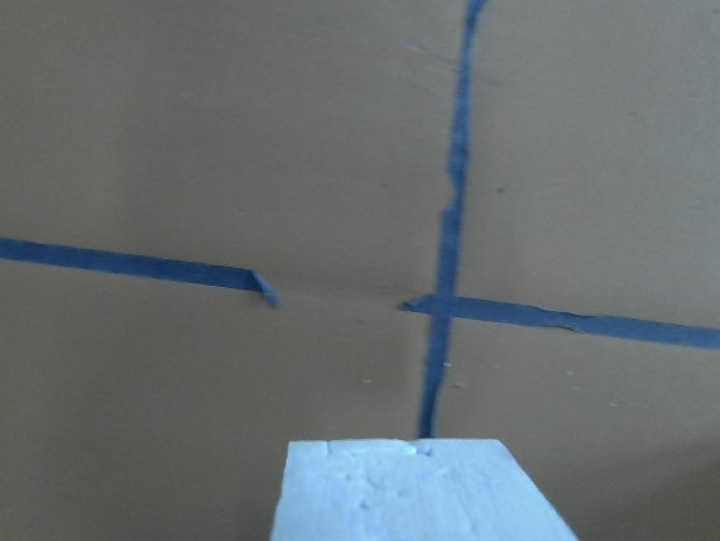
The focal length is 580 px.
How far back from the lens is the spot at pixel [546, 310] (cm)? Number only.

27.4

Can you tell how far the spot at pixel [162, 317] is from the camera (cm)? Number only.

26.9

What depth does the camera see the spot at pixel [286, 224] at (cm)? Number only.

27.0

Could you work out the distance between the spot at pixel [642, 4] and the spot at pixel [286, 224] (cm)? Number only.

19.6

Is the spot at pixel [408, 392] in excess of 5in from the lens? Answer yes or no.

Yes

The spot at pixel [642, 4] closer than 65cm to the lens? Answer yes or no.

Yes

